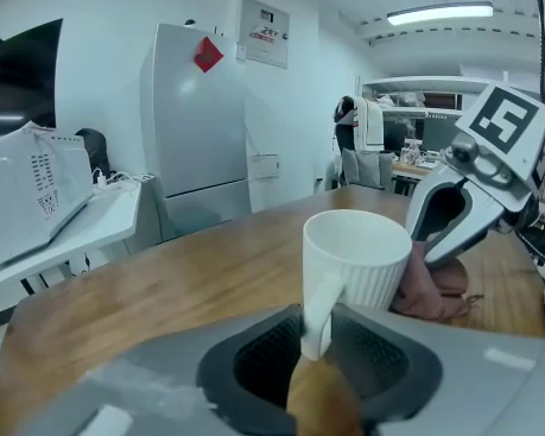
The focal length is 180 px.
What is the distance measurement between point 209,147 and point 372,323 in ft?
3.468

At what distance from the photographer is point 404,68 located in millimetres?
2025

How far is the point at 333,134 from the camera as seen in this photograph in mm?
2023

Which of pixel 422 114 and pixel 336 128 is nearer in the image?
pixel 336 128

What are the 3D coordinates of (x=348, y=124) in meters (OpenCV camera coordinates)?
(0.554, -0.720, 1.176)

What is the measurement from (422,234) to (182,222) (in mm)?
1064

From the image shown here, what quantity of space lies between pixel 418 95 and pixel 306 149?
257.1cm

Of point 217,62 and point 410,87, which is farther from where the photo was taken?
point 410,87

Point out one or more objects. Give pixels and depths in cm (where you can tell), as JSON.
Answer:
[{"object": "printer", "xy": [14, 189]}, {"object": "cloth", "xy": [435, 289]}, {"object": "mug", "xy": [361, 263]}, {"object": "white fridge", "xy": [201, 125], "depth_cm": 87.8}]

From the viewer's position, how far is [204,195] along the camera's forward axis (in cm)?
102.3

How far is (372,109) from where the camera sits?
1.072m

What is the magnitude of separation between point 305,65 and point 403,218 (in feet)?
5.986

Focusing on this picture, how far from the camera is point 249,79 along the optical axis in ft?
3.997

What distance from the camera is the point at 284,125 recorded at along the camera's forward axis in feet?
5.102

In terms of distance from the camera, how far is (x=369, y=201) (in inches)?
19.83

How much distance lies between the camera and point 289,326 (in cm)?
9.2

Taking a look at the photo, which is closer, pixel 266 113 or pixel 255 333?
pixel 255 333

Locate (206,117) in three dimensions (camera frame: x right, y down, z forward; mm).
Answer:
(-368, -526, 875)
